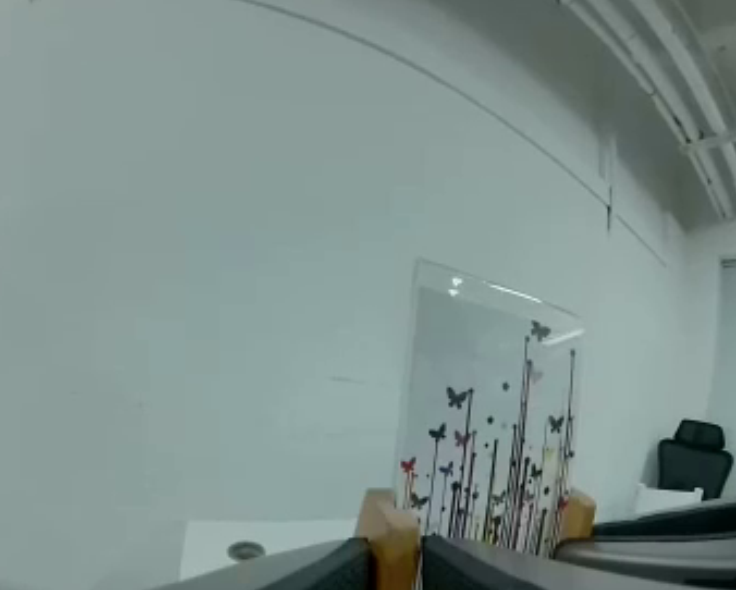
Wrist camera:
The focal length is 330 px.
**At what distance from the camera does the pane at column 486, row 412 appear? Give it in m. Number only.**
0.107

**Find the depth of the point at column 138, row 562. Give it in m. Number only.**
0.573

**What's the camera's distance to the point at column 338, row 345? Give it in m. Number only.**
0.874

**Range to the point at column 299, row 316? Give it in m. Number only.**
0.844

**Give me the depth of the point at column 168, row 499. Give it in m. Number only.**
0.645

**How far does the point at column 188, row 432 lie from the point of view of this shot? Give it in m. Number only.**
0.696

